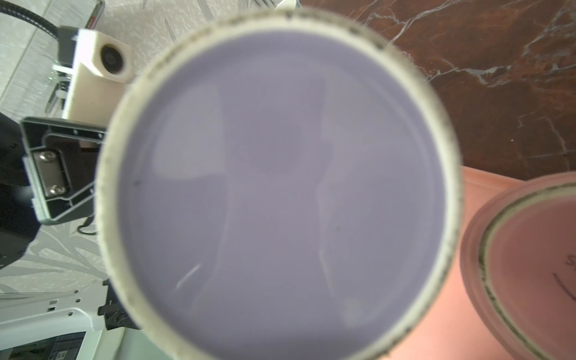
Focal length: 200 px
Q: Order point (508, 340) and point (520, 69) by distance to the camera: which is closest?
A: Point (508, 340).
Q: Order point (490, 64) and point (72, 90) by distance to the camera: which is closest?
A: Point (72, 90).
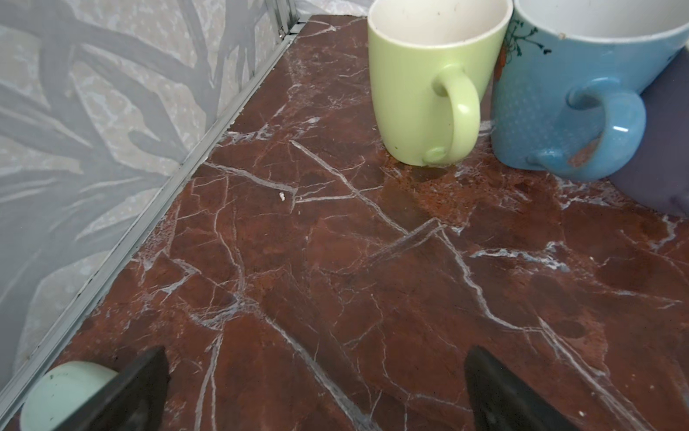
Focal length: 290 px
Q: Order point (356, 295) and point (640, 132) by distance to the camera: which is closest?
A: Point (640, 132).
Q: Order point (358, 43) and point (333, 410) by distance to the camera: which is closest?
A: Point (333, 410).
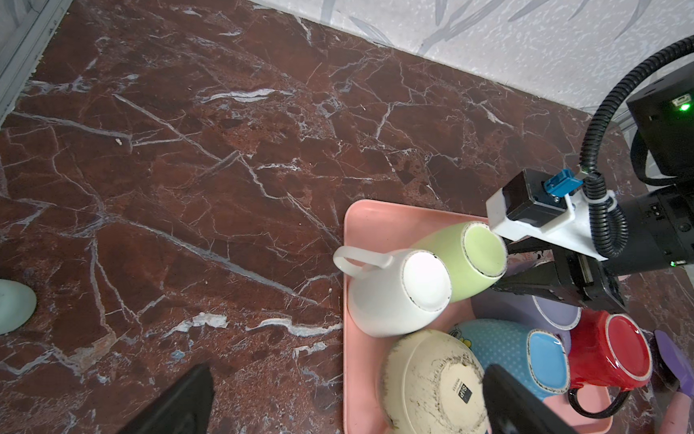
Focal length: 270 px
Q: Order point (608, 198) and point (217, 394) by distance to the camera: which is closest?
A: Point (608, 198).
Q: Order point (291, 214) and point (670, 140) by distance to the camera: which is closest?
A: Point (670, 140).
